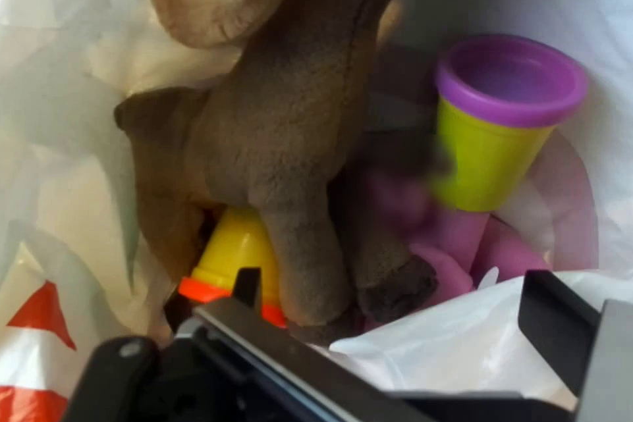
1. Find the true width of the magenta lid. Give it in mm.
About 46 millimetres.
